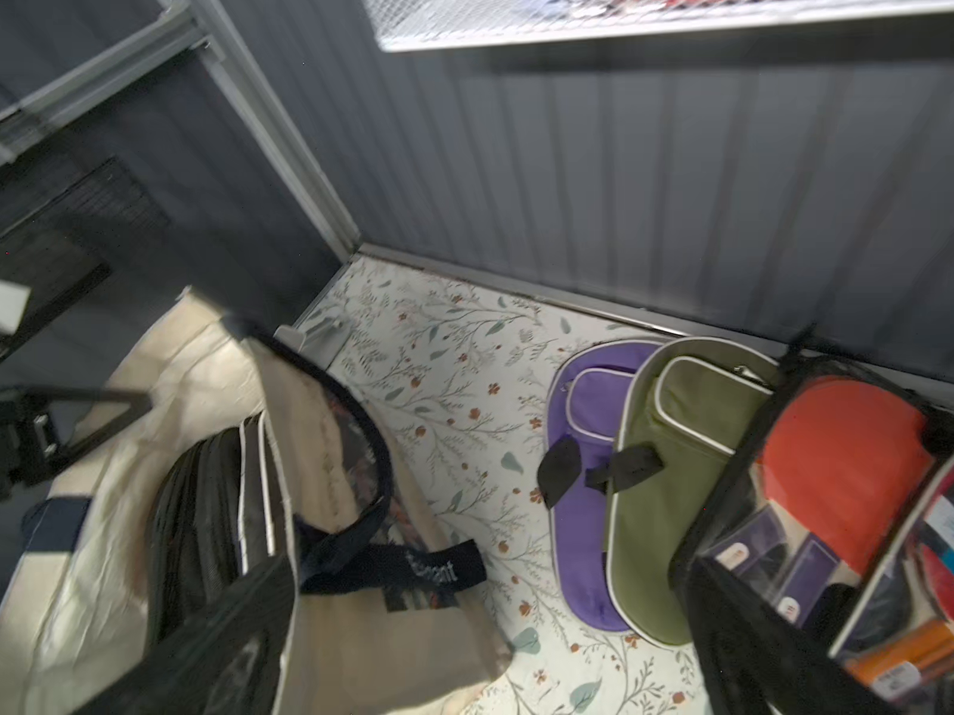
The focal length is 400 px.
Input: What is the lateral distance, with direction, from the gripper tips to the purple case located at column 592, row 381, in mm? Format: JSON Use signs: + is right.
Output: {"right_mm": 110}
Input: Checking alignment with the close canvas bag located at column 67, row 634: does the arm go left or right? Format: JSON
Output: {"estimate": "left"}
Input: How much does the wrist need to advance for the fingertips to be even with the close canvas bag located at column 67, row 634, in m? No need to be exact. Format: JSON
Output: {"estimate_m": 0.11}
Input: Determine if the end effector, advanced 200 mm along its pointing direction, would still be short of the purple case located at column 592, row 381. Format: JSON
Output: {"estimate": true}
